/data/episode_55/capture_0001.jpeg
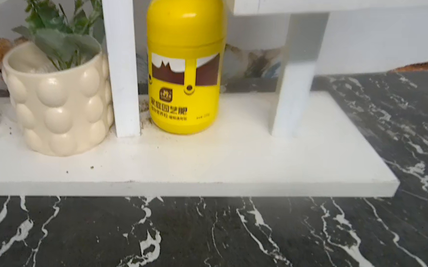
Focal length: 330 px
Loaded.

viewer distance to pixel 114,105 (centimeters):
31.7
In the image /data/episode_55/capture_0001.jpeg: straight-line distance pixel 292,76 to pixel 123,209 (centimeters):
18.7
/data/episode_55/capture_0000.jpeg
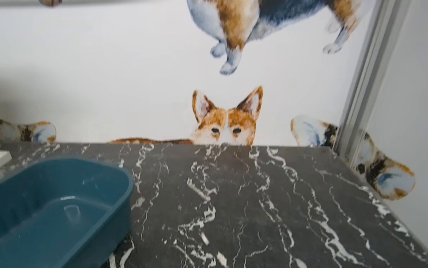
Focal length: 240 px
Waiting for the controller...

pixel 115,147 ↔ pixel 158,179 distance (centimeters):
15.7
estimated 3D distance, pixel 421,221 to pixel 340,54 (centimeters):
29.0
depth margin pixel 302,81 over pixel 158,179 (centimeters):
12.2
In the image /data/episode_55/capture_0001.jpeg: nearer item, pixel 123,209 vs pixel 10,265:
pixel 10,265
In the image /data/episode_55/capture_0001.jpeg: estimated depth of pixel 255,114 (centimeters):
37.2
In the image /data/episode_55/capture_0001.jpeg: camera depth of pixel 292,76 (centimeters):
31.8
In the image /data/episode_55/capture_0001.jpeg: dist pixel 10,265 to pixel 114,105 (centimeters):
16.6
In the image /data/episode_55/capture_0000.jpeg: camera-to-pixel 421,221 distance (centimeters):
37.8
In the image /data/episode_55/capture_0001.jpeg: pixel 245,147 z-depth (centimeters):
32.3
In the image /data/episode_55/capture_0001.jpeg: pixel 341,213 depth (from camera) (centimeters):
29.0
